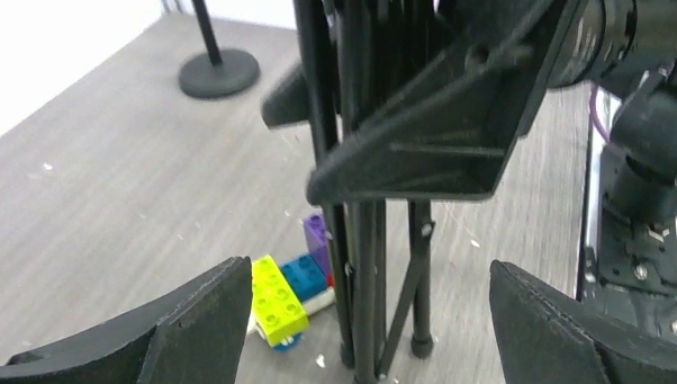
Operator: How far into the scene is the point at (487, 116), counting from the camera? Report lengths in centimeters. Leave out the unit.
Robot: 18.6
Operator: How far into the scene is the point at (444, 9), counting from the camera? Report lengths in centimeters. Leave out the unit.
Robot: 20.4
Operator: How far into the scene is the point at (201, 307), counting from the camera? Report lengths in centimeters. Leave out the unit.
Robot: 10.9
